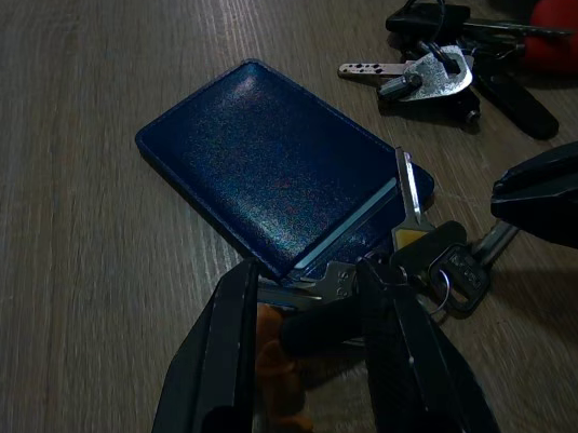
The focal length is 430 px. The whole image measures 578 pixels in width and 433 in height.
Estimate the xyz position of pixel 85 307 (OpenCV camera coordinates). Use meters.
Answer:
(-0.074, 0.033, 0.153)

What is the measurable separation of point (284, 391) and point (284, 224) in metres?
0.060

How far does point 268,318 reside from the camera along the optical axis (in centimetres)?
13.5

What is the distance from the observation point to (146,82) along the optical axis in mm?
212

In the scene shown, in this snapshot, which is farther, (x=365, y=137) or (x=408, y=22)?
(x=408, y=22)

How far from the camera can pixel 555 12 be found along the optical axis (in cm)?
19.6

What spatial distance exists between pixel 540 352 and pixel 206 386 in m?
0.119

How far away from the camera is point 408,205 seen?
16.2 centimetres

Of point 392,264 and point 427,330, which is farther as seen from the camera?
point 392,264

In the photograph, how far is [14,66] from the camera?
0.224 m

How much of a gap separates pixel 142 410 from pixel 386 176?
12.2cm

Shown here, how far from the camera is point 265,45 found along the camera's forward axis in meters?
0.223

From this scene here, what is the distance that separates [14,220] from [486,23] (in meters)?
0.228

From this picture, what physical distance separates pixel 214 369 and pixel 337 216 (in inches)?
3.92

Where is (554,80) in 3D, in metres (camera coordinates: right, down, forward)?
(0.123, -0.063, 0.200)

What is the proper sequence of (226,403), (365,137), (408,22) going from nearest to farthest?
(226,403)
(365,137)
(408,22)

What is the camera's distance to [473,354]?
139mm

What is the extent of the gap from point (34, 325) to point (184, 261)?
2.29 inches

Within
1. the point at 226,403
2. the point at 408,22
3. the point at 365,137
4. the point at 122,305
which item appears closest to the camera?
the point at 226,403

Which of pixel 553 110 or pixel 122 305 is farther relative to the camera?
pixel 553 110

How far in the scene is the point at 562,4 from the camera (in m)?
0.197

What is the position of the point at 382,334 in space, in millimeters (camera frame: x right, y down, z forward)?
(20, 25, 91)

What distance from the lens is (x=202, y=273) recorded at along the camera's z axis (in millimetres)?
158
